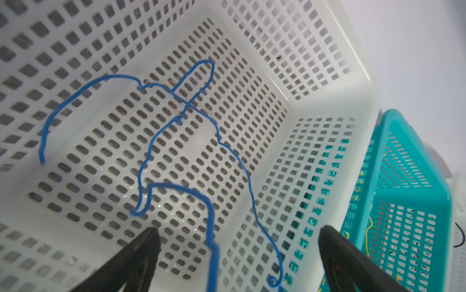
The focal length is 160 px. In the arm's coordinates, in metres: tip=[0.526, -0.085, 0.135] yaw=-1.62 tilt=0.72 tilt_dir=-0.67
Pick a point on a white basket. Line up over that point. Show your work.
White basket: pixel (290, 99)
Where the gripper would land: (191, 199)
Error right in the image ≈ 0.150 m
Error up in the image ≈ 0.133 m
Image right, in the arm's axes = (cos(yaw), sin(yaw)) = (cos(-1.62), sin(-1.62)) = (-0.049, -0.999)
Image up, in the arm's axes = (-sin(yaw), cos(yaw)) = (0.999, -0.049)
Move = error right × image right + error up × image up = 0.150 × (-0.049, -0.999) + 0.133 × (0.999, -0.049) = (0.126, -0.156) m
Goal = tip + move = (0.526, -0.085) + (0.126, -0.156) = (0.652, -0.241) m
Length of the move = √(0.126² + (-0.156)²) = 0.201 m
Lined up before moving (within 0.02 m)? 0.201 ≥ 0.02, so no
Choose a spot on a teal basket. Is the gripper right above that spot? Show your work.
Teal basket: pixel (400, 202)
Where the gripper would land: (191, 199)
Error right in the image ≈ 0.408 m
Error up in the image ≈ -0.036 m
Image right, in the arm's axes = (cos(yaw), sin(yaw)) = (cos(-1.62), sin(-1.62)) = (-0.049, -0.999)
Image up, in the arm's axes = (-sin(yaw), cos(yaw)) = (0.999, -0.049)
Move = error right × image right + error up × image up = 0.408 × (-0.049, -0.999) + (-0.036) × (0.999, -0.049) = (-0.056, -0.406) m
Goal = tip + move = (0.526, -0.085) + (-0.056, -0.406) = (0.470, -0.491) m
Length of the move = √((-0.056)² + (-0.406)²) = 0.410 m
Lined up (within 0.02 m)? 0.410 ≥ 0.02, so no
